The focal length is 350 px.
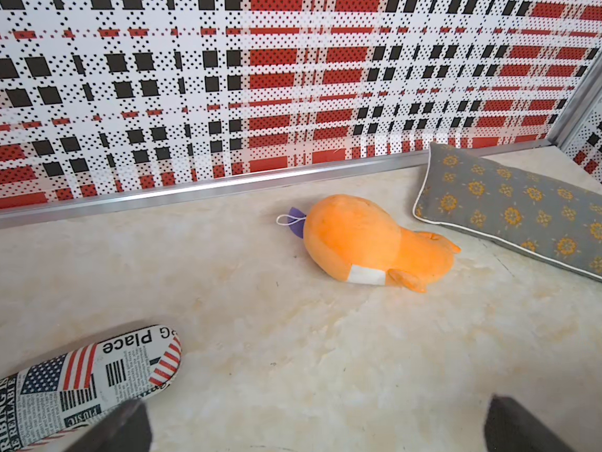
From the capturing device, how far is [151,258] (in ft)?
1.49

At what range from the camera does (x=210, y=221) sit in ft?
1.65

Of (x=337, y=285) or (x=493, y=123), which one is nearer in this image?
(x=337, y=285)

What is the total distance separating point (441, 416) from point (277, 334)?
19.0 centimetres

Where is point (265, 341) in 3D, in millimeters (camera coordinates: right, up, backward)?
(-38, -120, -401)

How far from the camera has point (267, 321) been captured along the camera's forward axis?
1.366 ft

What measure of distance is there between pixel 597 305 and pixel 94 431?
2.001ft

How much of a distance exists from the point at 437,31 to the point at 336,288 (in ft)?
1.35

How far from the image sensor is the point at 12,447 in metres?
0.30

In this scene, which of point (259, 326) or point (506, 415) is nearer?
point (506, 415)

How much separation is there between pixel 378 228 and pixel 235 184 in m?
0.27

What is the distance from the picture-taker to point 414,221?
547 mm

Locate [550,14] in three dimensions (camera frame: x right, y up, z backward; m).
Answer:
(0.429, 0.340, -0.580)

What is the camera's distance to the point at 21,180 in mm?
491

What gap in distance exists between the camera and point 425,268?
1.411ft

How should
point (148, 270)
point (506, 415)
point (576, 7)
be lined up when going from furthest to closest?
point (576, 7) → point (148, 270) → point (506, 415)

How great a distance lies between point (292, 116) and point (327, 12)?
15.4cm

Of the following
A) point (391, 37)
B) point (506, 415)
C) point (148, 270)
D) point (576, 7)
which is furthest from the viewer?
point (576, 7)

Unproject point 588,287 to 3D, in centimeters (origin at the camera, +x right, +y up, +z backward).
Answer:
(41.7, -8.3, -49.8)

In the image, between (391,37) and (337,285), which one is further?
(391,37)

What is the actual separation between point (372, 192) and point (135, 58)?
379 mm

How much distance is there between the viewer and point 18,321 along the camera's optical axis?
1.271ft

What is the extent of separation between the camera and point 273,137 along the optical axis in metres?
0.59
